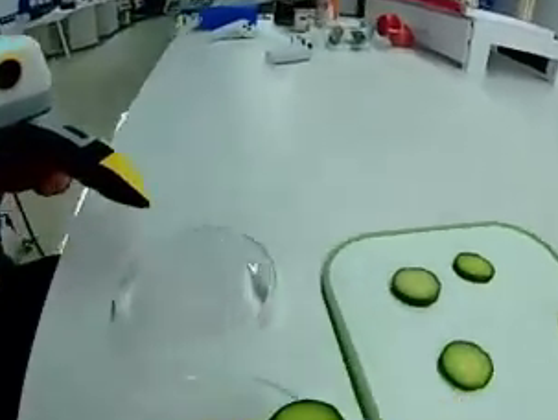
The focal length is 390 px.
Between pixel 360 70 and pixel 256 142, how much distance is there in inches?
15.89

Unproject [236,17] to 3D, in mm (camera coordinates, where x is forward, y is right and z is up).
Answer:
(1190, -151, 648)

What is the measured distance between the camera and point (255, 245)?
0.289 metres

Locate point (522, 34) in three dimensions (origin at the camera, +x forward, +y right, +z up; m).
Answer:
(0.792, 0.614, 0.477)

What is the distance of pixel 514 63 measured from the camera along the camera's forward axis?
1094 millimetres

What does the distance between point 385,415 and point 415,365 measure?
0.119ft

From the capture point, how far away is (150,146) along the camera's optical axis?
0.441m

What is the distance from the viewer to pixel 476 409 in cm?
16.6

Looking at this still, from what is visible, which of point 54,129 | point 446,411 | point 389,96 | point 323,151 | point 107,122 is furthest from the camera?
point 107,122

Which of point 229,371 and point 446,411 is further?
point 229,371

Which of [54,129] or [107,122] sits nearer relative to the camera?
[54,129]

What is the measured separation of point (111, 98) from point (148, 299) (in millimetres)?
3454

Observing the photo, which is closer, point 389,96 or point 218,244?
point 218,244

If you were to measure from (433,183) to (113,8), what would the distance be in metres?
7.408

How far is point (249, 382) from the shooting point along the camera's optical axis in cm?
19.4

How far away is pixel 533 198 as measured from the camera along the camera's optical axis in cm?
35.3

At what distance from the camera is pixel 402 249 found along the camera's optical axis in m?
0.276

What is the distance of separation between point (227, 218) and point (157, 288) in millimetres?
90

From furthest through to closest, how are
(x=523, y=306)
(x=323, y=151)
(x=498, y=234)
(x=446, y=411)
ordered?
(x=323, y=151)
(x=498, y=234)
(x=523, y=306)
(x=446, y=411)

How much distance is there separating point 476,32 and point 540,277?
771 millimetres

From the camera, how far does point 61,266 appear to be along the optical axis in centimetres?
27.1

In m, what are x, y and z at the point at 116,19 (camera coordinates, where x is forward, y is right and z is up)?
(6.091, -3.006, 3.529)

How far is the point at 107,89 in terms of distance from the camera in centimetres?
346.3
